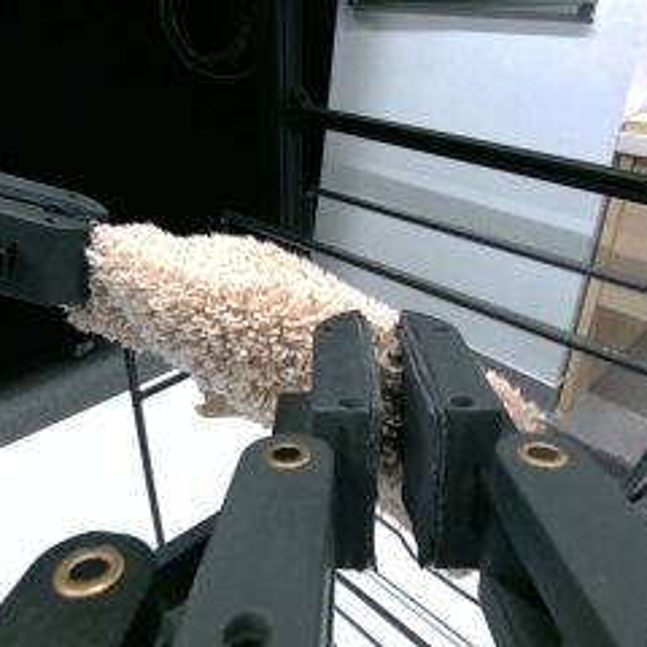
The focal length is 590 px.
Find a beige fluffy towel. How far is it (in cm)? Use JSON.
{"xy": [211, 300], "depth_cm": 13.1}
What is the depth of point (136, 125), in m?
1.347
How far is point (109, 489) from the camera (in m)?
0.462
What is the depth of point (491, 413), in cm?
7.6
